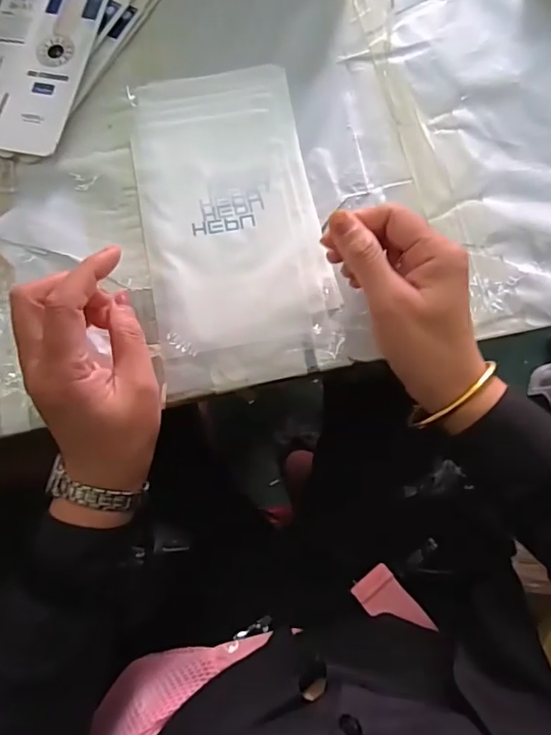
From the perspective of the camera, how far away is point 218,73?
429 mm

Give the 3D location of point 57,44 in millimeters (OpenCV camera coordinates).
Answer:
(-175, -260, 414)

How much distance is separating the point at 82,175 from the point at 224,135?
11.4 cm

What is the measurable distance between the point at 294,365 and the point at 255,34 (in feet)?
0.956

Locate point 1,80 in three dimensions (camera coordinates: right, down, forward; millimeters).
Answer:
(-216, -227, 412)

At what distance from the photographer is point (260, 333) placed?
38.3 cm

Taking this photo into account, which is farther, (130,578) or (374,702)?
(130,578)

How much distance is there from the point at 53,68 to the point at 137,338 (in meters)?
0.245

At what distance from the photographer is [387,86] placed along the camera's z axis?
422 mm

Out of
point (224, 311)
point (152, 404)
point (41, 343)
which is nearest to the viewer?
point (41, 343)

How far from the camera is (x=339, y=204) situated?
1.324 ft

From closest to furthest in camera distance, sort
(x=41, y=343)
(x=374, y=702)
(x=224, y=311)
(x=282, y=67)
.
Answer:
1. (x=374, y=702)
2. (x=41, y=343)
3. (x=224, y=311)
4. (x=282, y=67)

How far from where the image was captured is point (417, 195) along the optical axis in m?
0.406

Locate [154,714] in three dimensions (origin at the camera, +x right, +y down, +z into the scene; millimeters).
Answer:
(-79, 229, 373)

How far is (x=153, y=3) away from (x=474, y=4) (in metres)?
0.278

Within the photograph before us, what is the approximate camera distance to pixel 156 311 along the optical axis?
38.9 cm

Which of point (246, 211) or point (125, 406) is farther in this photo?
point (246, 211)

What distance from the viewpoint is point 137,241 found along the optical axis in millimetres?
399

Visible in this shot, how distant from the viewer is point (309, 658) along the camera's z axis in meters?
0.341

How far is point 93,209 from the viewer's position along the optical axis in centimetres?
40.2

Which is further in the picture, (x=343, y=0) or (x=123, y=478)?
(x=343, y=0)

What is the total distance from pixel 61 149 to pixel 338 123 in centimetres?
21.8

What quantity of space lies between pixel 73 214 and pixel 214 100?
0.479 ft
